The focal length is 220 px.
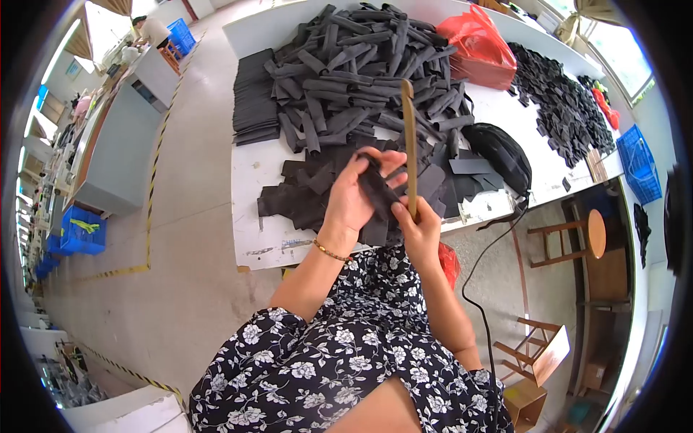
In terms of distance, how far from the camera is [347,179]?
0.327 m

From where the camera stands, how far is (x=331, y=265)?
354 millimetres

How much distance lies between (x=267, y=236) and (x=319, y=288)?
26.4 cm

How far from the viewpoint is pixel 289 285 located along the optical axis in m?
0.359

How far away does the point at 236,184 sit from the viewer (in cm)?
61.2

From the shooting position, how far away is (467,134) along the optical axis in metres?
0.599

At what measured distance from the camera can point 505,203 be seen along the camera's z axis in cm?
55.0

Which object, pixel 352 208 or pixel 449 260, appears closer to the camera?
pixel 352 208

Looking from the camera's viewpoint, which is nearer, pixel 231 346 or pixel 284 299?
pixel 231 346

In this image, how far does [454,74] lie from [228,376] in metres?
1.017

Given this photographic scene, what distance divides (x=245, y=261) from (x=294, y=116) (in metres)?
0.457

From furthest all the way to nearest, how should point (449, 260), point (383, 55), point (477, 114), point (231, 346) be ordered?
1. point (449, 260)
2. point (477, 114)
3. point (383, 55)
4. point (231, 346)

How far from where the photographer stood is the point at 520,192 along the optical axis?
53.2 centimetres

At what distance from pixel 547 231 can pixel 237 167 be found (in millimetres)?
2058

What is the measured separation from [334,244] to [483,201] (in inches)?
18.75

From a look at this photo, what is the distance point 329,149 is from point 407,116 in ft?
1.193

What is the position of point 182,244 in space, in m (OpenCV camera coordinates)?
(-1.276, 0.199, 1.400)

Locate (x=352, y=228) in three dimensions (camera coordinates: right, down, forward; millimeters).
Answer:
(13, 13, 353)

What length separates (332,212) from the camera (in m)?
0.341

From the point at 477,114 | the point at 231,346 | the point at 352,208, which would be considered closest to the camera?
the point at 231,346

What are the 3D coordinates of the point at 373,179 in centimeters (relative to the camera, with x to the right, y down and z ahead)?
(4.6, -6.2, 33.9)

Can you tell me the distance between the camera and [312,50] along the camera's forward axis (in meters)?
0.542

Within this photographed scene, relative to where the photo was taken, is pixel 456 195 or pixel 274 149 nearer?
pixel 456 195
